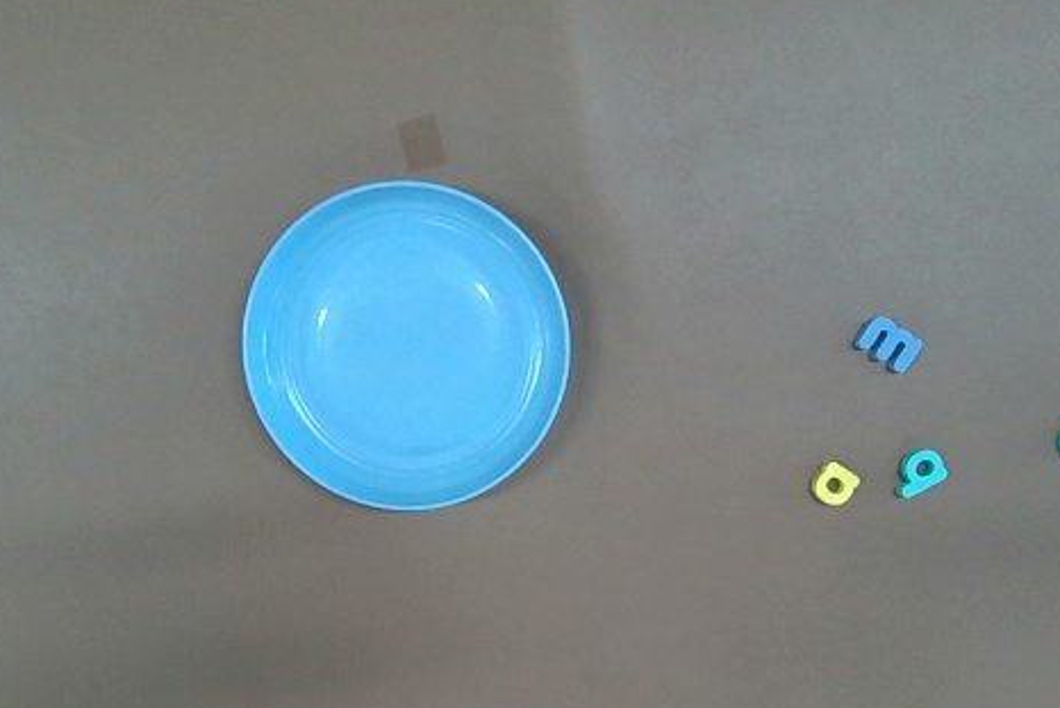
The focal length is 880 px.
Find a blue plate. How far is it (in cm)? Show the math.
Pixel: (406, 356)
Opposite edges: (244, 346), (569, 346)
Span in the image = 569 - 244 = 325 px
Physical span ≈ 19.7 cm
Depth = focal length * physical span / span in the image = 880 * 19.7 / 325 = 53.3 cm
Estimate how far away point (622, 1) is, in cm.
52.2
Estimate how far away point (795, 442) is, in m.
0.566
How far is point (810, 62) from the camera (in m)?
0.527
